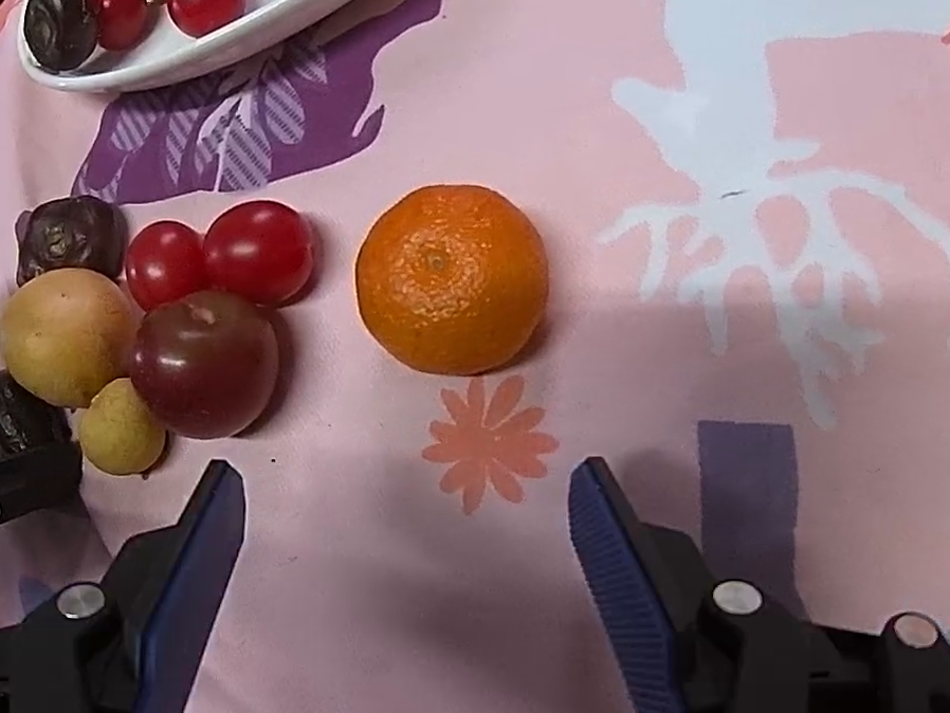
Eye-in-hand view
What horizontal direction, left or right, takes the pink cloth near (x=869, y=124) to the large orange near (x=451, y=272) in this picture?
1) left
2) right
1) left
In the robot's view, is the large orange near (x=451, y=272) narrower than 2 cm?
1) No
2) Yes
1) No
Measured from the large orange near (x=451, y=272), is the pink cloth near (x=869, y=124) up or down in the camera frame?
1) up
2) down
1) up
